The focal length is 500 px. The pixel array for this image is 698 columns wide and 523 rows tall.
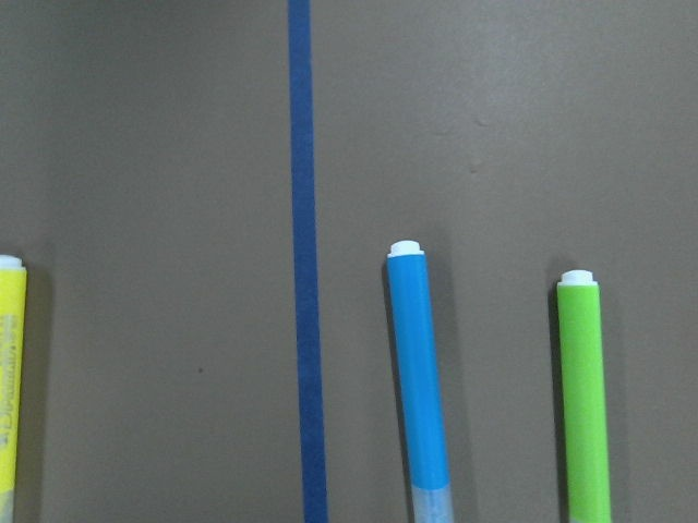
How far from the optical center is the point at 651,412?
8.15 inches

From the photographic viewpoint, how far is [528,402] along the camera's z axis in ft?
0.687

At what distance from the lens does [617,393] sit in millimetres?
208

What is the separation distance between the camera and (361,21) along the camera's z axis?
227mm

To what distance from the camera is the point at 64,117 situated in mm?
228

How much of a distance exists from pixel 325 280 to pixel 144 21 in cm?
14.6

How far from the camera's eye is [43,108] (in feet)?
0.752

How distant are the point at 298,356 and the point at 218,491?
0.065 metres

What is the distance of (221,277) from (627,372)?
6.92 inches

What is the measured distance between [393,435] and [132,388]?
0.113 meters

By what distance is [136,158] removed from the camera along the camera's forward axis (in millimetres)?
225

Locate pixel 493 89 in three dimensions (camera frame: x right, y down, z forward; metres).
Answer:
(0.064, -0.075, 0.222)

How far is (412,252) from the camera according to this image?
204 mm

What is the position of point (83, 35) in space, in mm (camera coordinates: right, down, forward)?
(-123, -104, 232)

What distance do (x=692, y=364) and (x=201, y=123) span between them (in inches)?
9.22

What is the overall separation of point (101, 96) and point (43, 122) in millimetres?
29

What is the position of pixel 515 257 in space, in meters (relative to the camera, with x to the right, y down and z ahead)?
(0.071, -0.001, 0.215)

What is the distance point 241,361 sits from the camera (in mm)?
215
